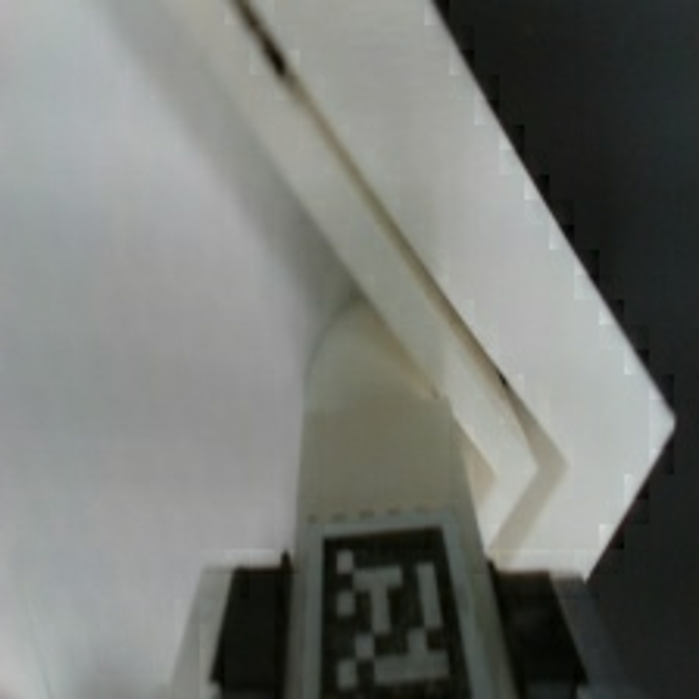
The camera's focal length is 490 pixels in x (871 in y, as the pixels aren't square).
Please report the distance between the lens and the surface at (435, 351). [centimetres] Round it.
That's 10 centimetres.
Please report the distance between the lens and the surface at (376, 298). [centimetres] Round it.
Roughly 10 centimetres.
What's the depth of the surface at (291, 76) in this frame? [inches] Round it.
3 inches or so.
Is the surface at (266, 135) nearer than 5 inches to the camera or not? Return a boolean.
True
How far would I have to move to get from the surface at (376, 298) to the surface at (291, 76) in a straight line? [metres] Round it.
roughly 0.03 metres
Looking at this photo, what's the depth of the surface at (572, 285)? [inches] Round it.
Looks like 4 inches.
